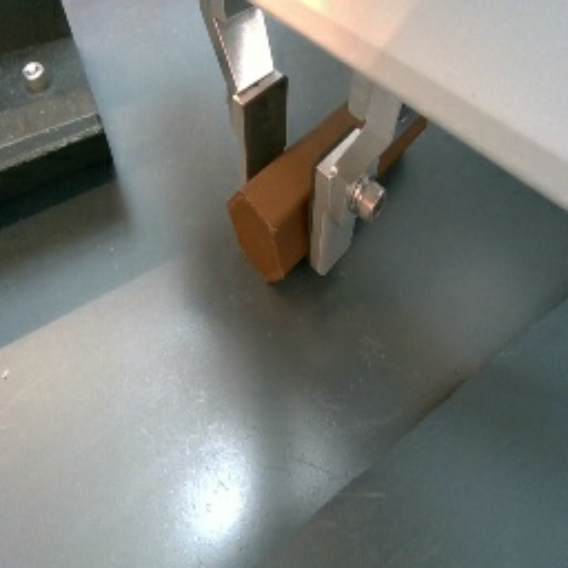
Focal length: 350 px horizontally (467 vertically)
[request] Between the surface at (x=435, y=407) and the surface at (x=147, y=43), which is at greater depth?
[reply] The surface at (x=147, y=43)
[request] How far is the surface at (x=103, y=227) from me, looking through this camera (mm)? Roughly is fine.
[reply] About 151 mm
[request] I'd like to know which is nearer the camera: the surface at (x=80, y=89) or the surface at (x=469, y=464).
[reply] The surface at (x=469, y=464)
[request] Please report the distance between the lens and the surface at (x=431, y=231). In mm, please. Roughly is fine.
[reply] About 162 mm
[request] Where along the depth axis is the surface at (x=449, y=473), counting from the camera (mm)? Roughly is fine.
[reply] About 99 mm
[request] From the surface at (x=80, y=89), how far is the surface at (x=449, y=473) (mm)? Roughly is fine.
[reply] About 203 mm
